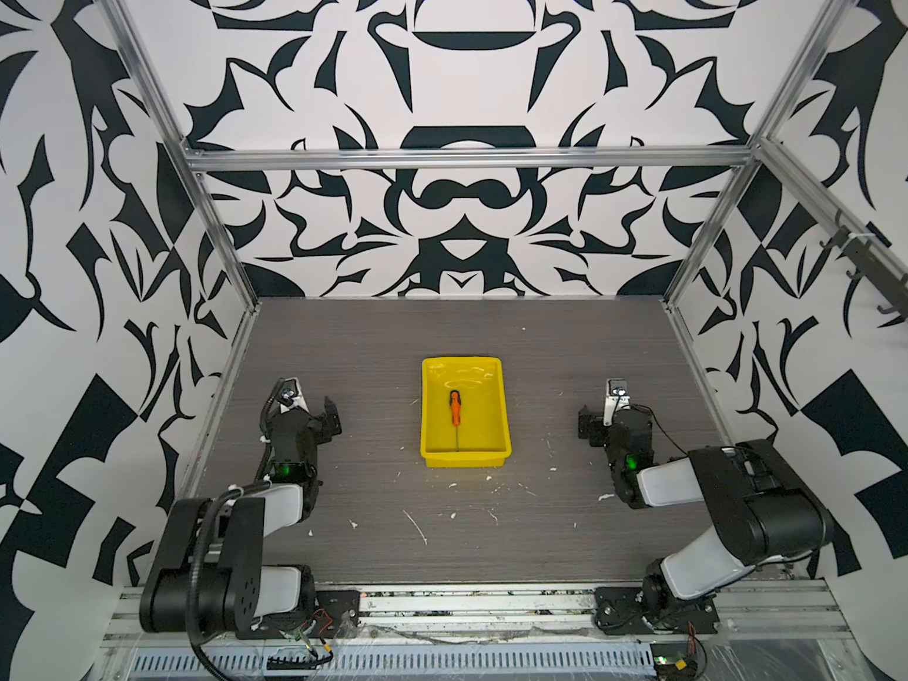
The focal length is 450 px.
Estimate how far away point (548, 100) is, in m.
0.879
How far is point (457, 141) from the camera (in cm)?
94.9
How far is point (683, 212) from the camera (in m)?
1.070
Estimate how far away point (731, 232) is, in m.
1.050
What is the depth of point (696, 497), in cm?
57.9
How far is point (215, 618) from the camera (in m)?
0.421
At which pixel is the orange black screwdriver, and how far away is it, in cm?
(455, 398), 100.5 cm
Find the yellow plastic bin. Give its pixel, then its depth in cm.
(483, 442), 96.7 cm
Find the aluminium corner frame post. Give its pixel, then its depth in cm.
(151, 80), 82.4 cm
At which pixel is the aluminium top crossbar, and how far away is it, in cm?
(301, 159), 95.6 cm
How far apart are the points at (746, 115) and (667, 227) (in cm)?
27.9
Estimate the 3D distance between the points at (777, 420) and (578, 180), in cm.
65.0
